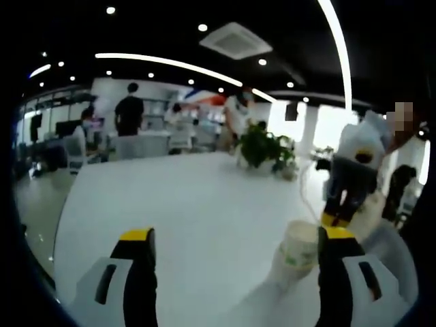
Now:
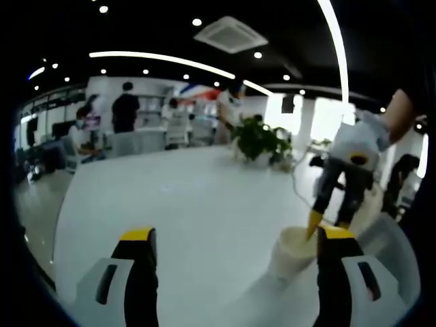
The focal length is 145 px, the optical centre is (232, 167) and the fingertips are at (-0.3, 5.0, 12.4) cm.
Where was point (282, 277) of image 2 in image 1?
[282, 286]
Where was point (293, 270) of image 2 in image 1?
[294, 277]
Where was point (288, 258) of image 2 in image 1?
[289, 264]
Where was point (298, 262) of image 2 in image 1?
[299, 269]
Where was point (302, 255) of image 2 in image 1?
[304, 262]
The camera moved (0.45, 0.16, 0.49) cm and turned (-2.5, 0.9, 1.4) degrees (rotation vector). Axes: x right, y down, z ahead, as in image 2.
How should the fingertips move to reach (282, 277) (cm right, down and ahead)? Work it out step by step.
Match in image 1: (282, 286)
Lens distortion: too large to triangulate
Depth ≈ 18.6 cm
Right of the camera ≈ 8.7 cm
Down from the camera ≈ 19.1 cm
Offset = (right, down, depth) - fingertips = (8.7, 19.1, 18.6) - (-0.3, 5.0, 12.4) = (9.0, 14.1, 6.2) cm
Between the fingers? no
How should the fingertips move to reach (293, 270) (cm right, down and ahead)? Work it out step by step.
Match in image 1: (294, 277)
Lens distortion: too large to triangulate
Depth ≈ 16.7 cm
Right of the camera ≈ 9.4 cm
Down from the camera ≈ 15.8 cm
Offset = (right, down, depth) - fingertips = (9.4, 15.8, 16.7) - (-0.3, 5.0, 12.4) = (9.7, 10.8, 4.3) cm
Between the fingers? no
